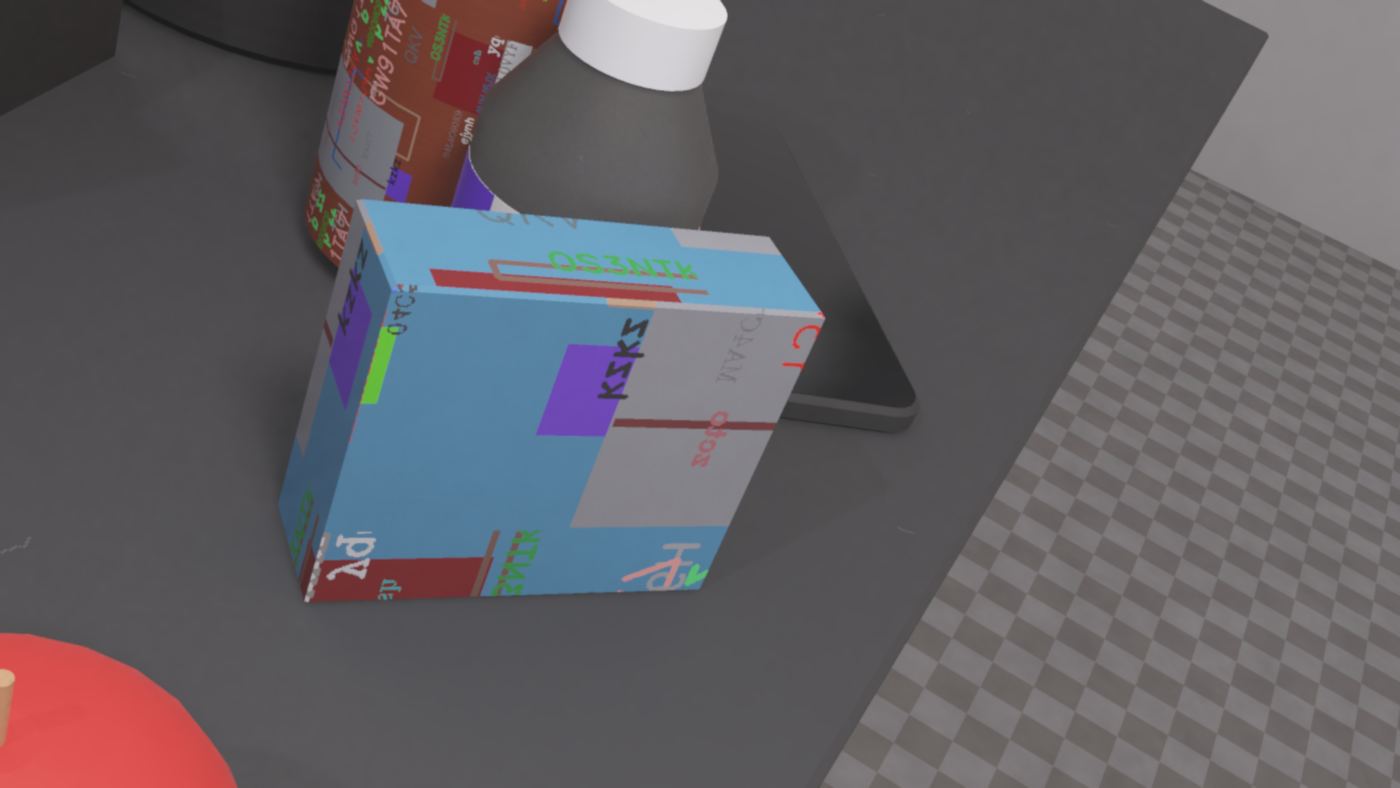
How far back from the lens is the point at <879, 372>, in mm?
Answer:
421 millimeters
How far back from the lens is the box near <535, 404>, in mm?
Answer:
287 millimeters
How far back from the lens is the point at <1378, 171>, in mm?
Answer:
3120 millimeters
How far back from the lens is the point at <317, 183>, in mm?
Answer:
382 millimeters
